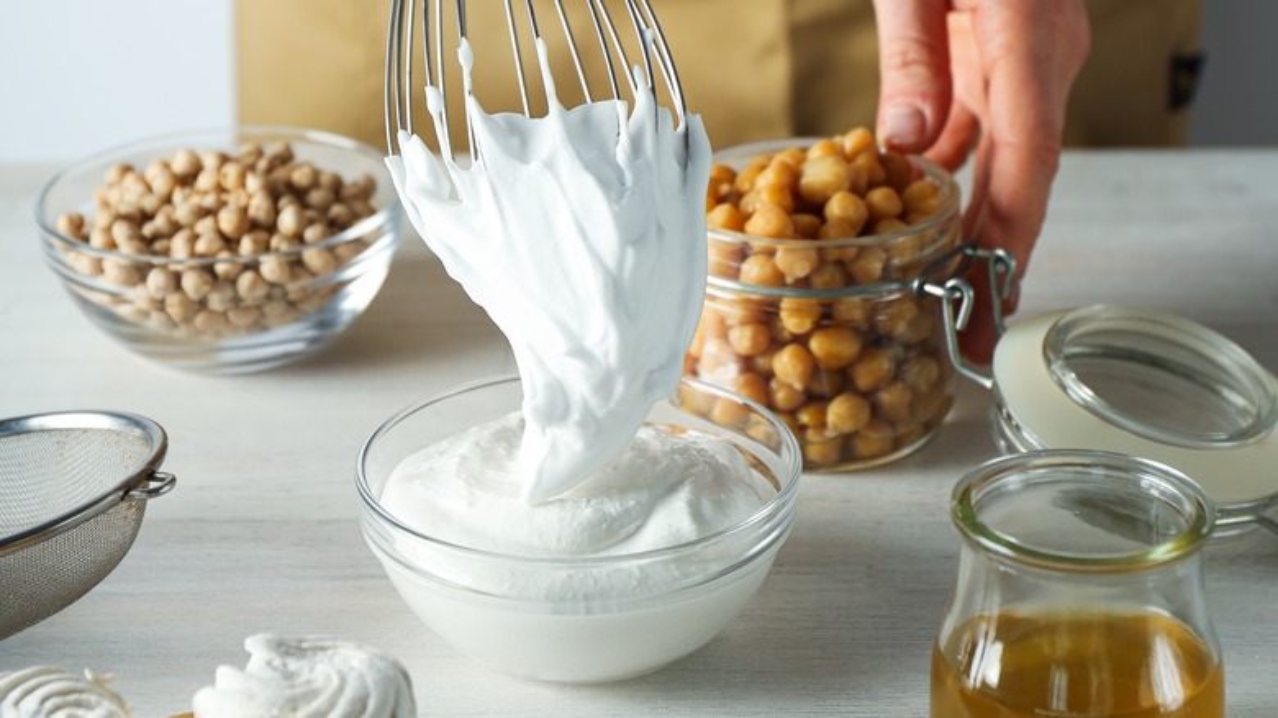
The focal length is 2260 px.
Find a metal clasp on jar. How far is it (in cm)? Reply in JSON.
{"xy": [965, 295], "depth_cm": 81.3}
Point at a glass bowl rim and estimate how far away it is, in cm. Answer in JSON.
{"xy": [585, 561], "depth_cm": 66.4}
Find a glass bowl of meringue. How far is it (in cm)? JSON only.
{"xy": [585, 538], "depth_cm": 68.6}
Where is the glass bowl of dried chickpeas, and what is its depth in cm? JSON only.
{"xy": [223, 241], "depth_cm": 88.1}
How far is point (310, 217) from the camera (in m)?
0.899
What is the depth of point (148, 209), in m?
0.899
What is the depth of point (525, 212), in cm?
69.4
